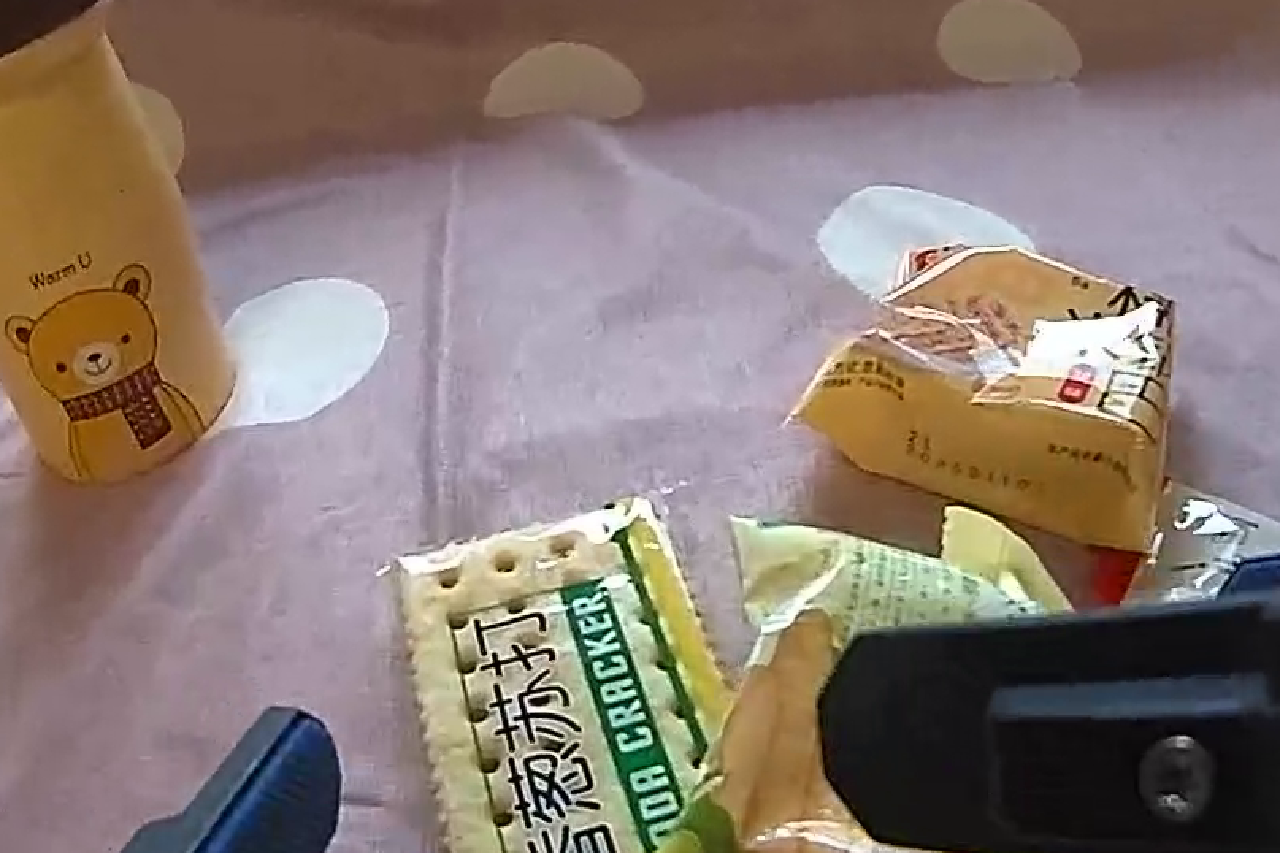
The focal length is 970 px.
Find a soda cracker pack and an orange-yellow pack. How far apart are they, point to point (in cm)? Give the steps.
Soda cracker pack: at (549, 741), depth ~ 15.2 cm
Orange-yellow pack: at (993, 392), depth ~ 19.6 cm
Difference across the image ~ 10.2 cm
Depth difference = 19.6 - 15.2 = 4.4 cm
Straight-line distance = sqrt(difference across the image**2 + depth difference**2) = sqrt(10.2**2 + 4.4**2) = 11.1 cm
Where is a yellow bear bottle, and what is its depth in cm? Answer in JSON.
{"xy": [57, 233], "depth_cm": 18.2}
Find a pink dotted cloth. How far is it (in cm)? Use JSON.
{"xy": [581, 297], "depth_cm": 26.9}
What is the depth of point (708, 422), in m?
0.23
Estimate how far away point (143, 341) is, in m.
0.21
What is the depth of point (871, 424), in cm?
20.7
